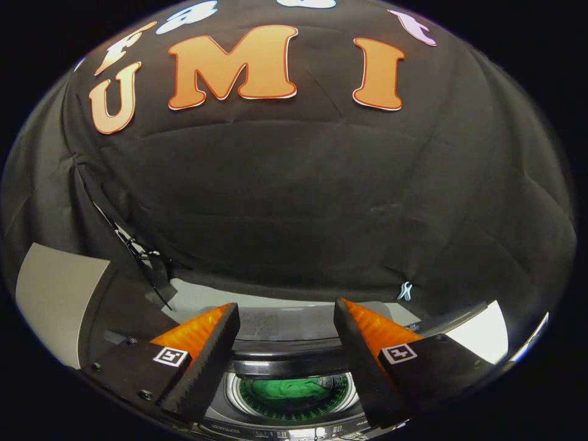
the point at (270, 139) range from camera (mm): 513
distance to the point at (305, 290) minus distance to the point at (252, 163) (mm): 445
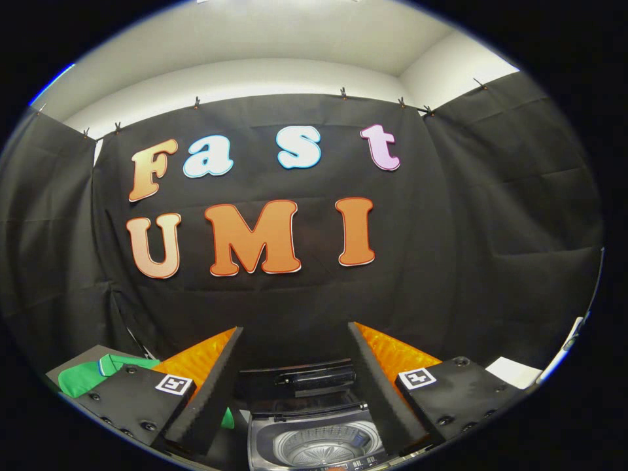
the point at (390, 331) range from camera (mm): 907
